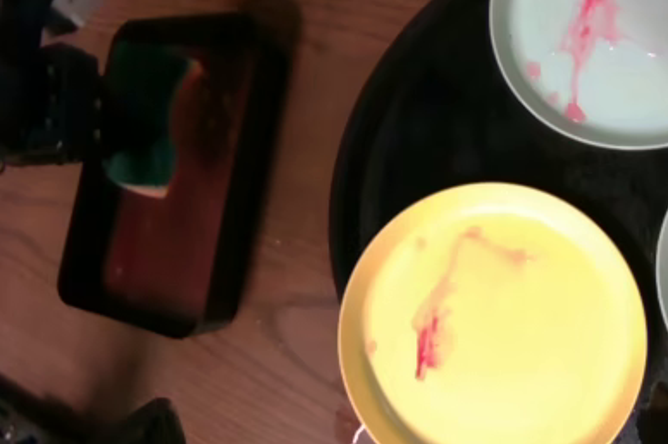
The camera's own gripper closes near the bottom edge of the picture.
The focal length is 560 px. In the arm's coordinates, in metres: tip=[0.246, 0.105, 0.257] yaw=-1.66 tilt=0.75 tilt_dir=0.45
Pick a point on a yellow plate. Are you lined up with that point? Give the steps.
Yellow plate: pixel (493, 336)
Spot straight below the gripper: (593, 372)
Gap right in the picture ≈ -0.060 m
Gap up in the picture ≈ 0.021 m
Picture right, in the arm's axes = (cos(yaw), sin(yaw)) = (cos(-1.66), sin(-1.66)) = (-0.089, -0.996)
Picture up, in the arm's axes = (-sin(yaw), cos(yaw)) = (0.996, -0.089)
Move = gap right × picture right + gap up × picture up = -0.060 × (-0.089, -0.996) + 0.021 × (0.996, -0.089) = (0.026, 0.058) m
Target = tip + move = (0.246, 0.105) + (0.026, 0.058) = (0.272, 0.163) m
Distance to move = √(0.026² + 0.058²) = 0.064 m
Lined up (within 0.02 m)? 0.064 ≥ 0.02, so no
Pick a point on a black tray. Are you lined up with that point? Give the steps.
Black tray: pixel (443, 133)
Spot straight below the gripper: (593, 372)
Gap right in the picture ≈ -0.093 m
Gap up in the picture ≈ 0.162 m
Picture right, in the arm's axes = (cos(yaw), sin(yaw)) = (cos(-1.66), sin(-1.66)) = (-0.089, -0.996)
Picture up, in the arm's axes = (-sin(yaw), cos(yaw)) = (0.996, -0.089)
Move = gap right × picture right + gap up × picture up = -0.093 × (-0.089, -0.996) + 0.162 × (0.996, -0.089) = (0.170, 0.078) m
Target = tip + move = (0.246, 0.105) + (0.170, 0.078) = (0.416, 0.183) m
Distance to move = √(0.170² + 0.078²) = 0.187 m
Lined up (within 0.02 m)? 0.187 ≥ 0.02, so no
